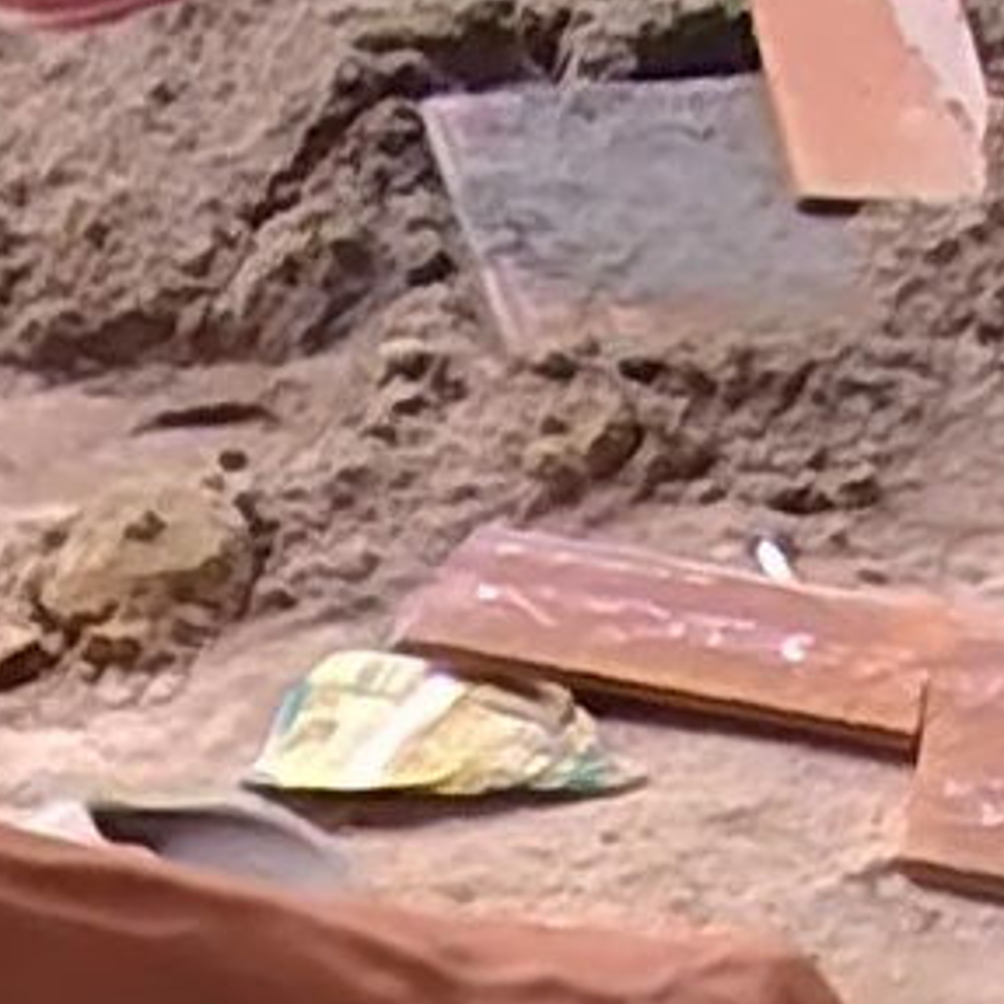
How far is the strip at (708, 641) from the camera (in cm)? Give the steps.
Edge pixels: (419, 589), (927, 687)
Real size ≈ 19.5 cm
Apparent size = sqrt((927 - 419)^2 + (687 - 589)^2) = 517 px
Focal length ≈ 2180 px
Distance = focal length * real size / apparent size = 2180 * 19.5 / 517 = 82.2 cm
